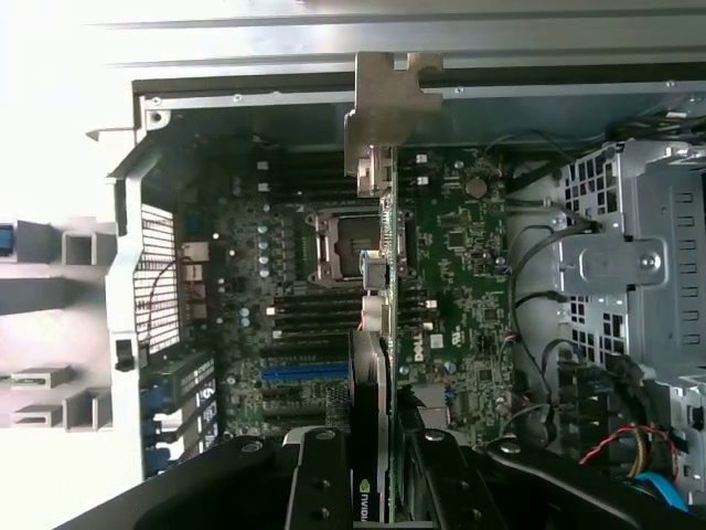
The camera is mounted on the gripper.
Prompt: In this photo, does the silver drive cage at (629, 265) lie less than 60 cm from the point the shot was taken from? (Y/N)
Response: Y

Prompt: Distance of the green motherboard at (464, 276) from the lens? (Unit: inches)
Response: I'd say 16.5 in.

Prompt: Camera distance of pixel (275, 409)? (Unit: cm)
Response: Somewhere near 41.4 cm.

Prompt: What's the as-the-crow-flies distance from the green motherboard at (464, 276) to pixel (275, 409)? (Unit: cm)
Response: roughly 22.2 cm

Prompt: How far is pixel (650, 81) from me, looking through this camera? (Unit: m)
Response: Around 0.274 m.

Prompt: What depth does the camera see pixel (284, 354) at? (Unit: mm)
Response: That's 411 mm.

